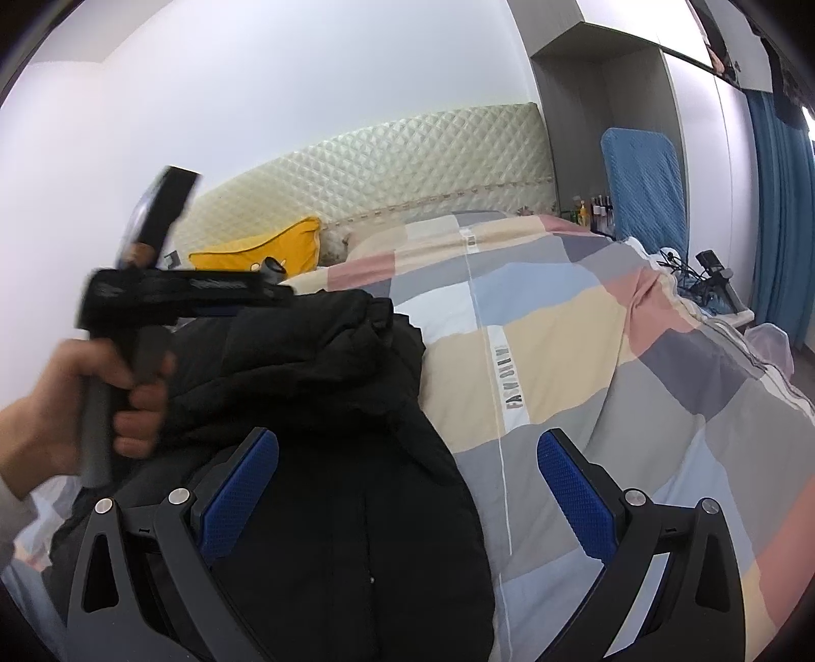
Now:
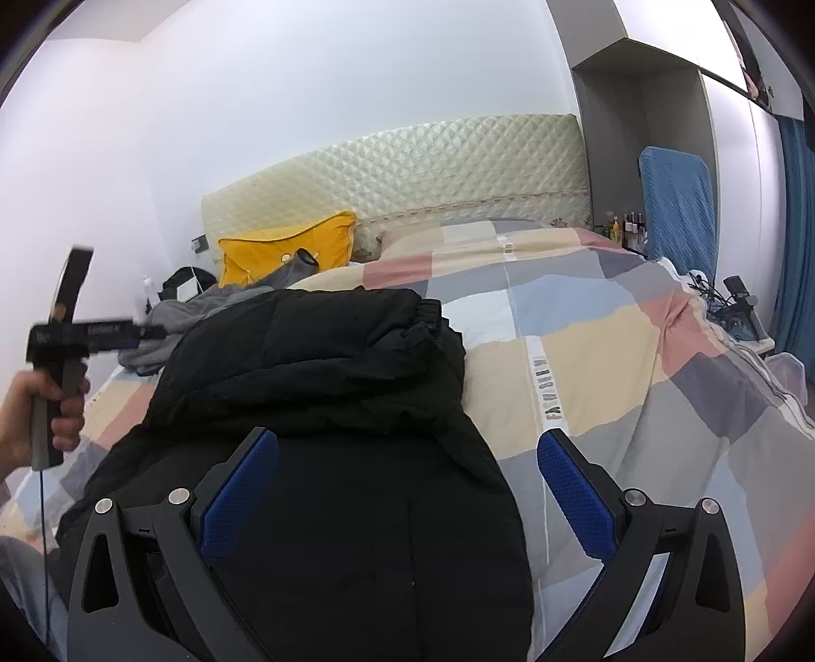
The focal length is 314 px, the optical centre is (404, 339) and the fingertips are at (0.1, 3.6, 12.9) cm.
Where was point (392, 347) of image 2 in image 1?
[342, 348]
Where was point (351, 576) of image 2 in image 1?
[310, 573]
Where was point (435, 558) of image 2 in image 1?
[390, 554]
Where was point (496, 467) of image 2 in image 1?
[450, 459]
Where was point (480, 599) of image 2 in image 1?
[435, 594]
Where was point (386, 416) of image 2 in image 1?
[340, 415]
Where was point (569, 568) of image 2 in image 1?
[531, 560]
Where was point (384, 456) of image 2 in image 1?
[340, 454]
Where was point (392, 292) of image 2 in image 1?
[344, 294]
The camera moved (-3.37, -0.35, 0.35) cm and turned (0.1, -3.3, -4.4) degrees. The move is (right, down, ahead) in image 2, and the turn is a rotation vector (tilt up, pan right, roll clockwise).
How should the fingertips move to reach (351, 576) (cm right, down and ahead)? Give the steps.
In image 1: (310, 573)
Lens distortion: too large to triangulate
Estimated depth ≈ 17.6 cm
Right of the camera ≈ -3.8 cm
Down from the camera ≈ 17.1 cm
Offset = (right, down, depth) - fingertips = (-3.8, 17.1, 17.6) - (0.1, 3.6, 12.9) = (-3.9, 13.5, 4.7) cm
Between the fingers? no
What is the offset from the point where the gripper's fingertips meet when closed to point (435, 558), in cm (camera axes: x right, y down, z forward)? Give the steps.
In image 1: (390, 554)
Lens distortion: too large to triangulate
Estimated depth ≈ 18.8 cm
Right of the camera ≈ 2.3 cm
Down from the camera ≈ 16.1 cm
Offset = (right, down, depth) - fingertips = (2.3, 16.1, 18.8) - (0.1, 3.6, 12.9) = (2.2, 12.5, 5.9) cm
Between the fingers? no
